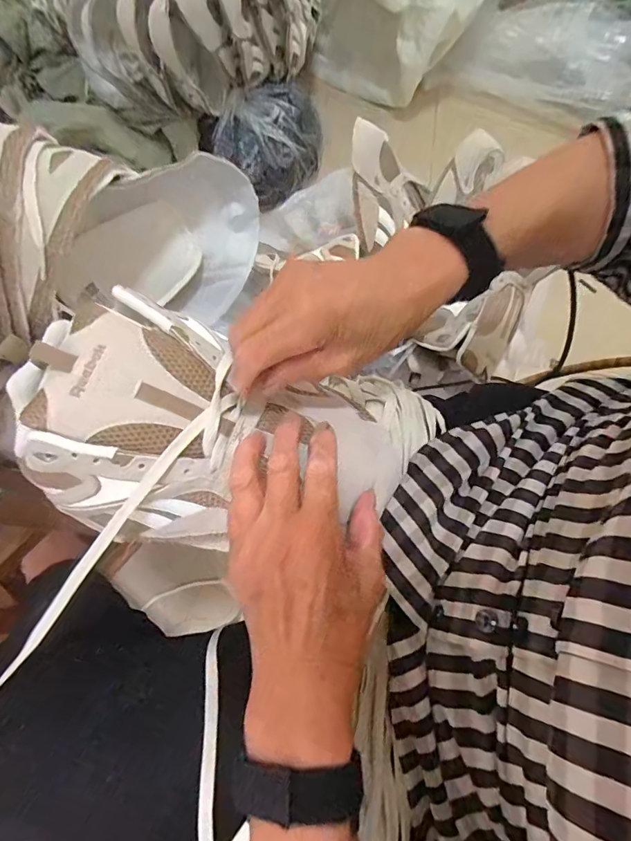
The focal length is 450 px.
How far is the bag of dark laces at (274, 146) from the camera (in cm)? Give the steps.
Edges: (238, 94), (311, 179)
Physical span ≈ 22.1 cm
Apparent span = √((311 - 238)² + (179 - 94)²) = 112 px
Distance = focal length × physical span / apparent span = 450 × 22.1 / 112 = 88.8 cm
